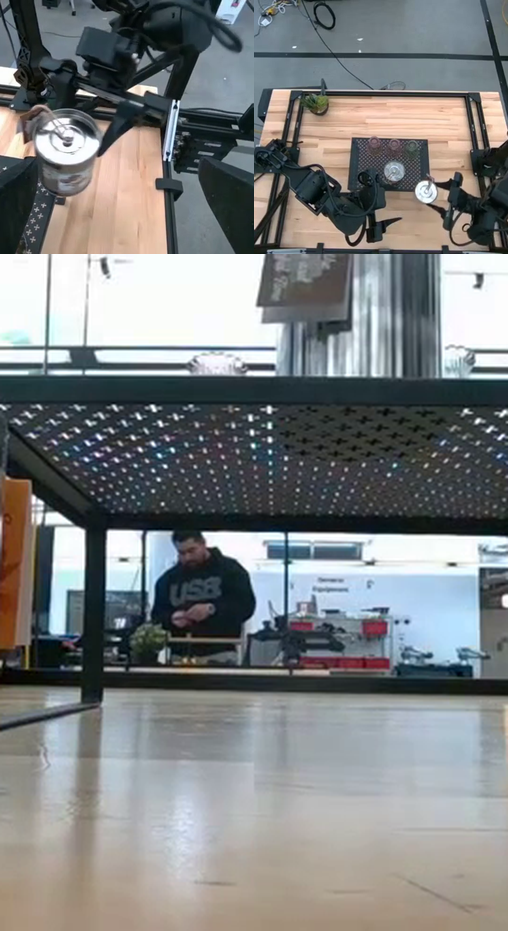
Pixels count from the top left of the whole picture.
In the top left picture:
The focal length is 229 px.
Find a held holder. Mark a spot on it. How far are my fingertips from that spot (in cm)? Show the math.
Where the fingertips would meet: pixel (121, 169), depth ≈ 11.0 cm
Held holder: pixel (67, 152), depth ≈ 24.4 cm
Ahead = object depth - fingertip depth = 24.4 - 11.0 = 13.4 cm
Right of the fingertips ≈ -4.5 cm
Down from the fingertips ≈ 0.6 cm
Total distance = sqrt(ahead^2 + right^2 + down^2) = sqrt(13.4^2 + (-4.5)^2 + 0.6^2) = 14.1 cm
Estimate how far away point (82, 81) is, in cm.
30.7
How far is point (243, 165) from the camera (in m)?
1.585
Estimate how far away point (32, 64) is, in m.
0.544
